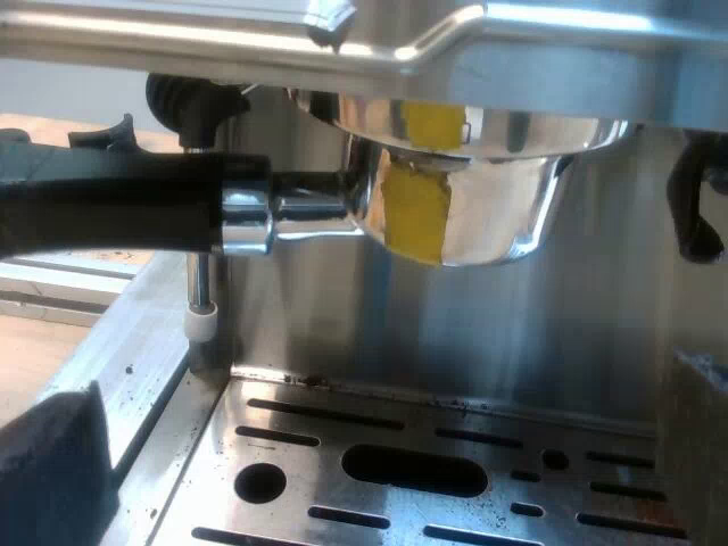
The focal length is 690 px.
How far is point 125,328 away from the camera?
1.114ft

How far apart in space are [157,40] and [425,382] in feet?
0.684

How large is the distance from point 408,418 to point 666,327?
0.358 feet

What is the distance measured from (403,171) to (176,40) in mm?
66

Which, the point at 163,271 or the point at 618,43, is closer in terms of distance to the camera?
the point at 618,43

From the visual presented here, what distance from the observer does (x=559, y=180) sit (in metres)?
0.172

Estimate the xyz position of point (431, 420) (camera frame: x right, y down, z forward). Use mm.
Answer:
(24, 57, 295)

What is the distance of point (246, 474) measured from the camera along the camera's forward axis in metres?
0.267

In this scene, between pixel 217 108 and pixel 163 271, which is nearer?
pixel 217 108

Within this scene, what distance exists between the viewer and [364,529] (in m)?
0.248

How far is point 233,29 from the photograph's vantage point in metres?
0.120

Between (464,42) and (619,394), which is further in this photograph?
(619,394)

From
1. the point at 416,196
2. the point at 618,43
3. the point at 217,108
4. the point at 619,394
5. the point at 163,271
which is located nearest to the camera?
the point at 618,43

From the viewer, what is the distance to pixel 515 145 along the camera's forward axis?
0.147 meters

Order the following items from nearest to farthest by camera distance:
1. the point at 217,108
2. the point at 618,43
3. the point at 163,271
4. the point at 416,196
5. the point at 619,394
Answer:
the point at 618,43 → the point at 416,196 → the point at 217,108 → the point at 619,394 → the point at 163,271

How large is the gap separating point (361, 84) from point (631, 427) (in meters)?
0.226

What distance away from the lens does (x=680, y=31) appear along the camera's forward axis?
0.111 metres

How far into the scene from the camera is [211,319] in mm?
290

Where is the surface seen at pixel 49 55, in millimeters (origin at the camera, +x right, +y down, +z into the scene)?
(-60, -42, 129)

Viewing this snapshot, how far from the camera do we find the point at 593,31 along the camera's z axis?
0.112 m

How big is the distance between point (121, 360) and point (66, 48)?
218 millimetres

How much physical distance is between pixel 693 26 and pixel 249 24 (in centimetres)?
7.2

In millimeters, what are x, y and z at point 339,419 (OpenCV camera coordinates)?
(-15, 57, 295)
